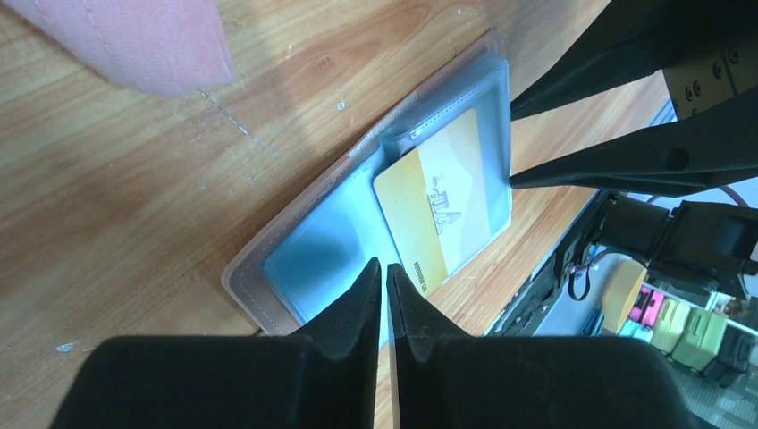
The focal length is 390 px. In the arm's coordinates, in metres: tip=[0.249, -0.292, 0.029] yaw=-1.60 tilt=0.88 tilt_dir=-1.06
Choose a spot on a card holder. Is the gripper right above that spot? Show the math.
Card holder: pixel (298, 264)
Spot straight below the gripper: (366, 256)
Offset right in the picture: about -0.029 m
Offset up in the picture: about 0.008 m, ignoring height (the point only appears below the landing spot because of the viewpoint)
Picture right, in the arm's axes = (cos(yaw), sin(yaw)) = (cos(-1.60), sin(-1.60)) = (-0.029, -1.000)
Picture up, in the arm's axes = (-sin(yaw), cos(yaw)) = (1.000, -0.029)
Move = offset right * picture right + offset up * picture up = -0.029 * (-0.029, -1.000) + 0.008 * (1.000, -0.029) = (0.009, 0.029) m
Target = tip + move = (0.249, -0.292) + (0.009, 0.029) = (0.258, -0.263) m
Distance to move = sqrt(0.009^2 + 0.029^2) = 0.030 m
Lined up (within 0.02 m)? 0.030 >= 0.02, so no
